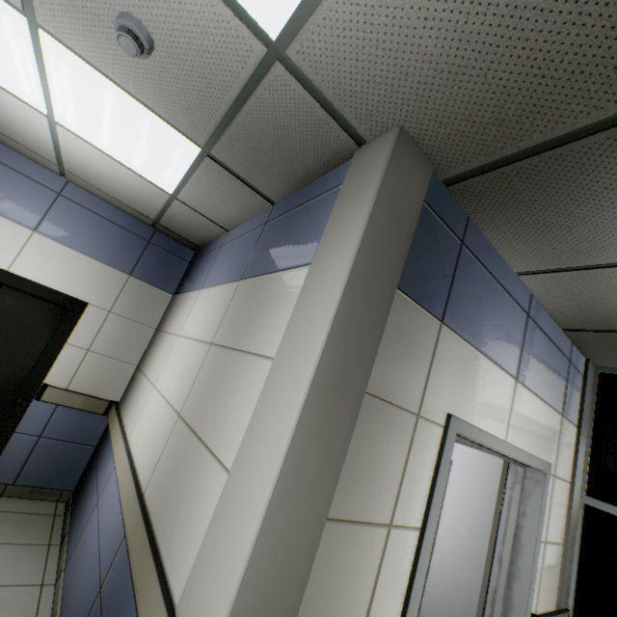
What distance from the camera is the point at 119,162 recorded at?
2721 mm

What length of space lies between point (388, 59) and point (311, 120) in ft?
1.60

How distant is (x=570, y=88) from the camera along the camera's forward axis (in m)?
1.07

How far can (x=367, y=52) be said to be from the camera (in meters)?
1.19

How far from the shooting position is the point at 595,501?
2.74 m

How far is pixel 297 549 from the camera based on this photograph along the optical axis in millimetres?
1075

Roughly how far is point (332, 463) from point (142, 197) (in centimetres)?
325

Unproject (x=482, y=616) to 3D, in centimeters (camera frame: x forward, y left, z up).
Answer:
(228, -128, -227)

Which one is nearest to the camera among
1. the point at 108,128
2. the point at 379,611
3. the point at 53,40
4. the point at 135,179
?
the point at 379,611

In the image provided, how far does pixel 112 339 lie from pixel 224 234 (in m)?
1.92

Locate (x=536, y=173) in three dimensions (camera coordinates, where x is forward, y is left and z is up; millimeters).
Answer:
(1412, -1044, 620)

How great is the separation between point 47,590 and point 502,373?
3695 mm

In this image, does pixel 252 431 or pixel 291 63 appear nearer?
pixel 252 431

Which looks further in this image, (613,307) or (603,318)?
(603,318)

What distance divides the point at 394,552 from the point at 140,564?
117cm

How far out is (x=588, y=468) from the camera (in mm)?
2887

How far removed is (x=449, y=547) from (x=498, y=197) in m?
2.82

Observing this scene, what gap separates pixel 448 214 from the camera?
5.58 feet

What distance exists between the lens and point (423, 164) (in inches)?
60.2

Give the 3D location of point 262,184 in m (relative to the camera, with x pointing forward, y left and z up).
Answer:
(2.25, 0.33, 0.90)

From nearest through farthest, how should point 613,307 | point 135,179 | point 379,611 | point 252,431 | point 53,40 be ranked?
point 252,431, point 379,611, point 53,40, point 613,307, point 135,179

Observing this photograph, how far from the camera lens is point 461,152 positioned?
1.45 meters

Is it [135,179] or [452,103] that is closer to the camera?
[452,103]
